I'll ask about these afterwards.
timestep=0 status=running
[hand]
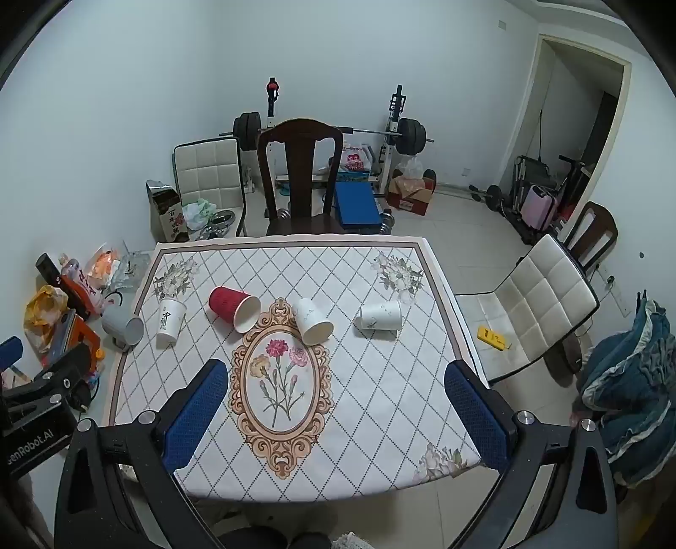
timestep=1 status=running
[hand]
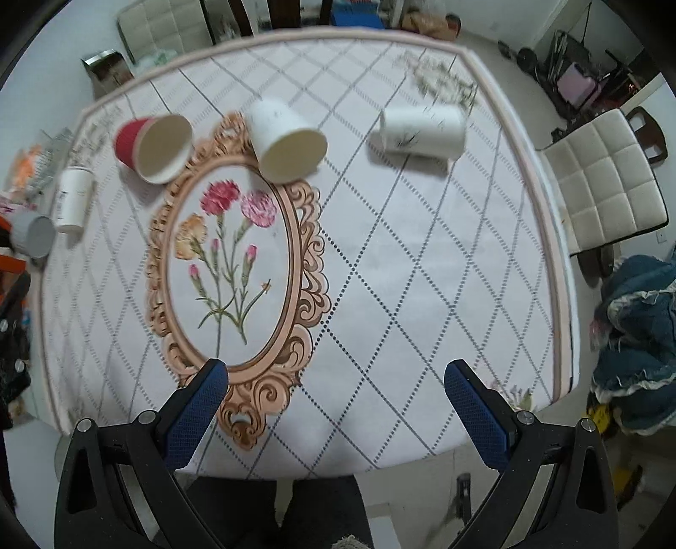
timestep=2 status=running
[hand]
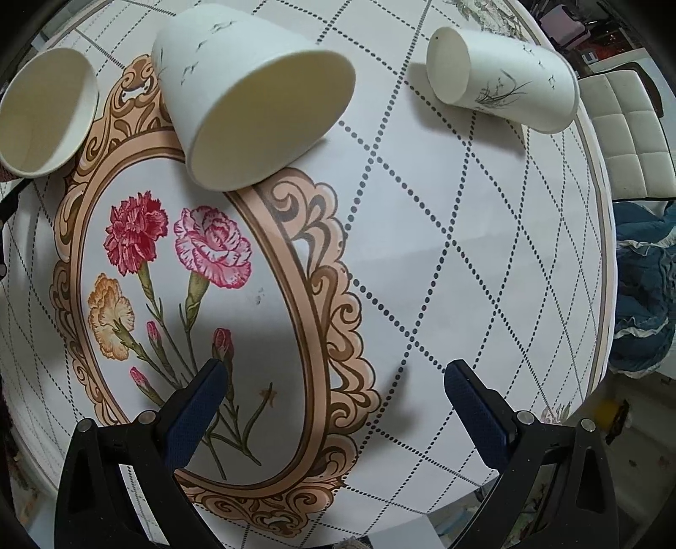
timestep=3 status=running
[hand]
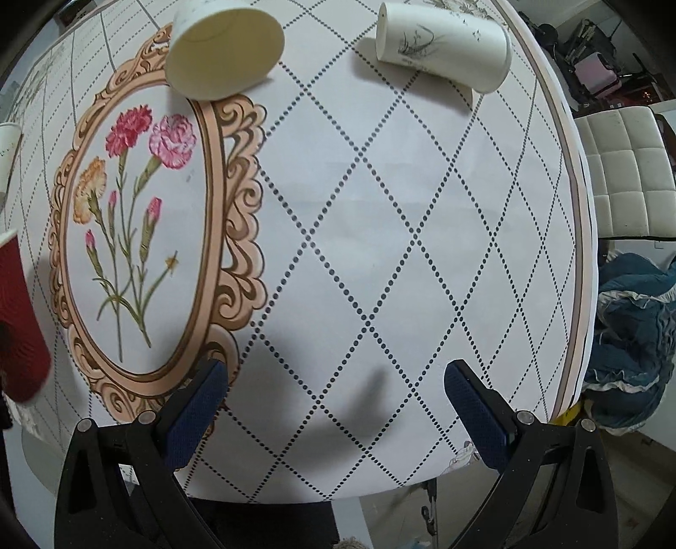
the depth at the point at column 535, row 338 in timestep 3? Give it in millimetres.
189 mm
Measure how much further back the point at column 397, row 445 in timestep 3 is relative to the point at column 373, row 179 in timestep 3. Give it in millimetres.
24 mm
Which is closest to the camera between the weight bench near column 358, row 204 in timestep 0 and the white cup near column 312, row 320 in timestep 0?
the white cup
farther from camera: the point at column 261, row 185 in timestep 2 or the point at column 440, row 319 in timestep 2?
the point at column 440, row 319 in timestep 2
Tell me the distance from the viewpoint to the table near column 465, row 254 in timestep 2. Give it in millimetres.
119 mm
